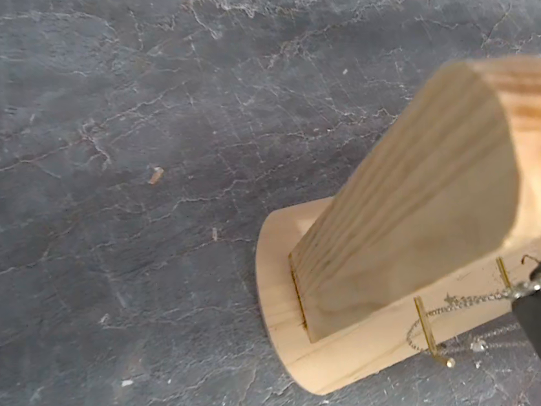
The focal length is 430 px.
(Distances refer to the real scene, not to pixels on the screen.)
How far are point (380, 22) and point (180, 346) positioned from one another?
0.712 ft

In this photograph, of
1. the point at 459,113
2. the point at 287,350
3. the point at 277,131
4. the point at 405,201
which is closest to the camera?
the point at 459,113

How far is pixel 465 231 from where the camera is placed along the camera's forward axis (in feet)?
0.191

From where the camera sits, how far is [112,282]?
226mm

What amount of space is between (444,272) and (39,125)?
0.224 metres

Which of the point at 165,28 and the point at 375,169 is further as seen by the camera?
the point at 165,28

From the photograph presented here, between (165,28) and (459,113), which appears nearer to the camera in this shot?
(459,113)

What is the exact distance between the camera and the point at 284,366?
0.681 ft

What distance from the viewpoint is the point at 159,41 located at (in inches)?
10.36

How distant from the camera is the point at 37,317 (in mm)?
221

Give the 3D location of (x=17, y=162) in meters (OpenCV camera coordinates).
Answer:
(-0.106, -0.017, 0.239)

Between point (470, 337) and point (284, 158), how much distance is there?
0.468ft

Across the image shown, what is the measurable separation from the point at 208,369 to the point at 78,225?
0.084 m

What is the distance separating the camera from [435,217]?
0.066 meters

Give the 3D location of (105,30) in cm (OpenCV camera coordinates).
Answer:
(-7.9, -8.3, 26.2)

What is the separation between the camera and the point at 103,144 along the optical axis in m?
0.244

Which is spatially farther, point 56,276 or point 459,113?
point 56,276

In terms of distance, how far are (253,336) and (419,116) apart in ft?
0.577

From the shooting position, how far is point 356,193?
102 millimetres

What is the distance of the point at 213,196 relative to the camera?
0.241m

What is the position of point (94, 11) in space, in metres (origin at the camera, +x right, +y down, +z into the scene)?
(-0.084, -0.093, 0.265)

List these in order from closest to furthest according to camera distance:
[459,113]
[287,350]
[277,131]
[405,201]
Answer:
[459,113] < [405,201] < [287,350] < [277,131]

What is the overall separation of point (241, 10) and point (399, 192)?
0.745 feet
